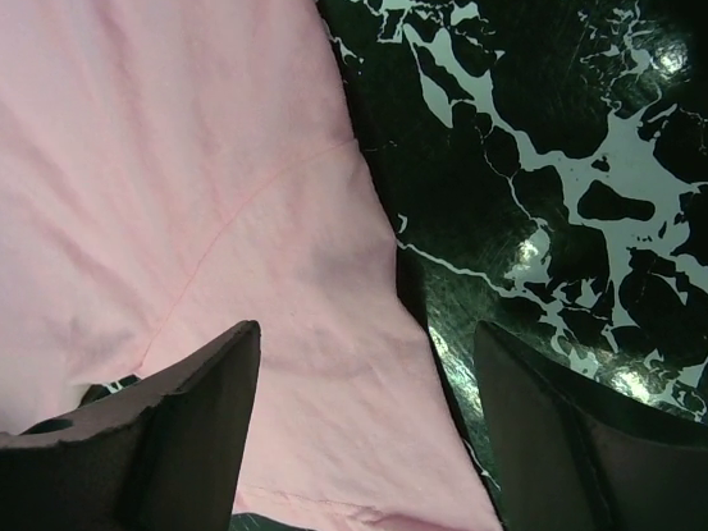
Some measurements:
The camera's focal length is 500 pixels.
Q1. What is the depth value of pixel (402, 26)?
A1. ~13.8 cm

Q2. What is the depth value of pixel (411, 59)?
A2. ~14.1 cm

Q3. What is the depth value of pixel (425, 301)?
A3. ~16.8 cm

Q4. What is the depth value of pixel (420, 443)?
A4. ~19.0 cm

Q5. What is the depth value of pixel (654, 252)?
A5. ~12.3 cm

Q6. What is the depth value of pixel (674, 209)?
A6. ~11.7 cm

